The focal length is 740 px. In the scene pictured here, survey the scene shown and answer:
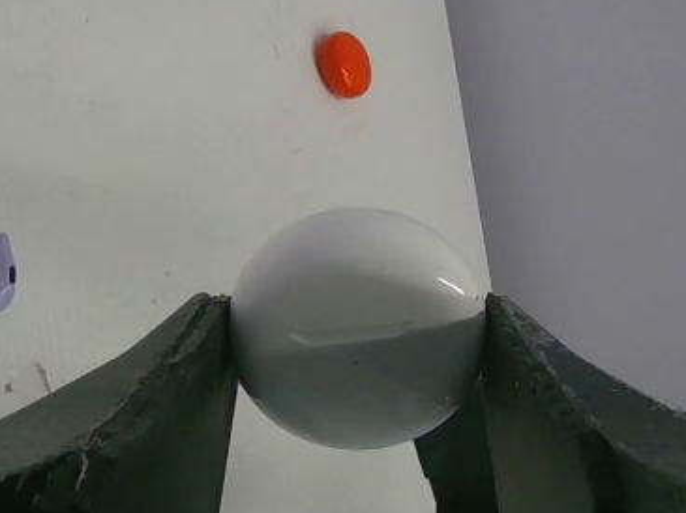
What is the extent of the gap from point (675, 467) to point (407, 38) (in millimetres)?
614

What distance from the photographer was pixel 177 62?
1.325 feet

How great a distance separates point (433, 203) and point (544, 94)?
0.605ft

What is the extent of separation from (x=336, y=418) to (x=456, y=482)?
0.091 meters

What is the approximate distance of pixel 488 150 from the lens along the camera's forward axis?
0.751m

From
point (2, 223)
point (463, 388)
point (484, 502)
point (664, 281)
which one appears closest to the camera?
point (463, 388)

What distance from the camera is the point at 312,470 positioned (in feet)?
1.481

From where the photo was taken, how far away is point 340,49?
20.24 inches

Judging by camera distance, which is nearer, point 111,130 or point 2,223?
point 2,223

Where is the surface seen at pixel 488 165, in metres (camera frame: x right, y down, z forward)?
(0.150, -0.094, 0.752)

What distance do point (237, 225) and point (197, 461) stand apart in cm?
31.7

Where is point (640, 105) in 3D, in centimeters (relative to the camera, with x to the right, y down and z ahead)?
(27.5, -14.0, 66.8)

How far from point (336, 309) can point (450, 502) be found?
0.117 meters

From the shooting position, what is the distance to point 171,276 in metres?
0.380

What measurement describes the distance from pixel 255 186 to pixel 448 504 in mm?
262

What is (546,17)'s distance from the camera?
71.2cm

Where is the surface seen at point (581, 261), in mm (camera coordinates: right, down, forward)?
(231, 4, 706)

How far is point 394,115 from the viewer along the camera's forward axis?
1.973 ft

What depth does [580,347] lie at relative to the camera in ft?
2.335

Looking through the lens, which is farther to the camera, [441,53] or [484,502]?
[441,53]

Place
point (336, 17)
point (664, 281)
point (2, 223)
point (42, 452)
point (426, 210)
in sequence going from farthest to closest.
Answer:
point (664, 281)
point (426, 210)
point (336, 17)
point (2, 223)
point (42, 452)

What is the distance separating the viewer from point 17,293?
0.309m
